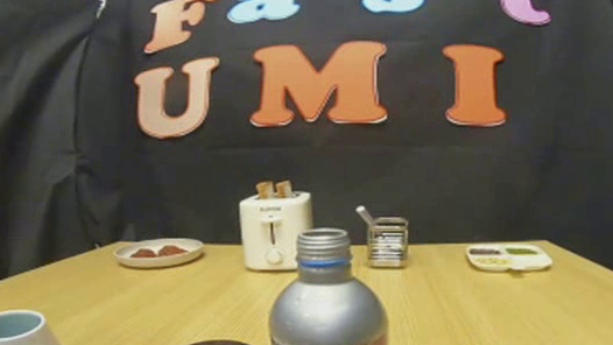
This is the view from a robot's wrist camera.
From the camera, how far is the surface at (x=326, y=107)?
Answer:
991 mm.
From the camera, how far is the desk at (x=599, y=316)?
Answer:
346 mm.
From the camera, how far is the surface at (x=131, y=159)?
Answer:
1131 mm.
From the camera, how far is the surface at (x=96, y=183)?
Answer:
1124 mm.
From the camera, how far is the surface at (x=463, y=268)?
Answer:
659 mm.
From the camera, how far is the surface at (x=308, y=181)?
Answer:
998 mm.
